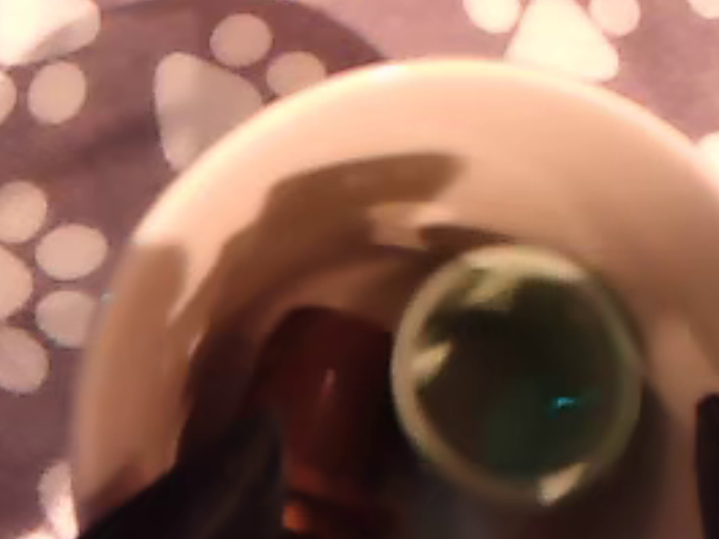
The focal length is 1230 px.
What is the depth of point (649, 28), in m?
0.230
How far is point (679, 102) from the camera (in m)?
0.227
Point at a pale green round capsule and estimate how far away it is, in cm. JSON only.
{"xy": [516, 377], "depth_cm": 18.8}
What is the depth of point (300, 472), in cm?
16.5
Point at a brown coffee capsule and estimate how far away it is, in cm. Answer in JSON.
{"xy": [330, 417], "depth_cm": 17.2}
